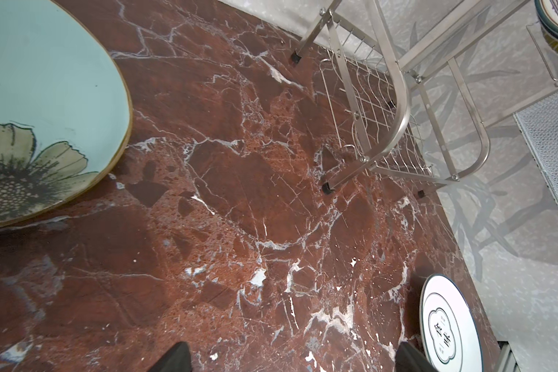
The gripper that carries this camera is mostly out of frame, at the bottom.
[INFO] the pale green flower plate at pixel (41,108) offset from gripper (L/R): left 19.2 cm
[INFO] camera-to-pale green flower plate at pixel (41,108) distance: 18.6 cm
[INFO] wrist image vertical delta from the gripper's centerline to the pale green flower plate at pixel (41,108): up 7.4 cm
